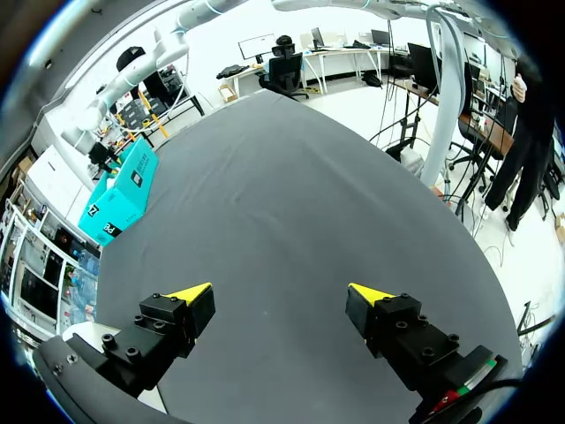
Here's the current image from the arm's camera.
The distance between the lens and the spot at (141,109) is 185cm.
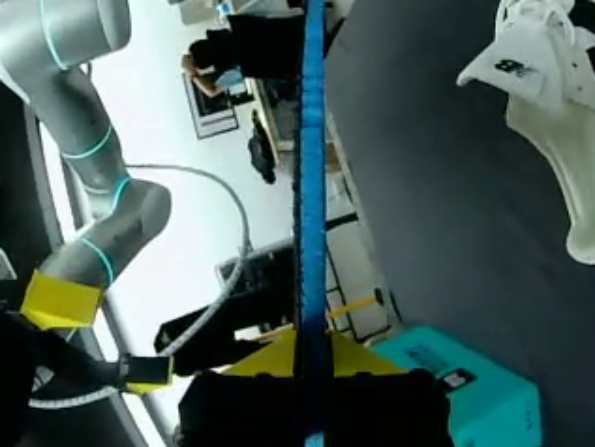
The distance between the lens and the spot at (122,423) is 283cm.
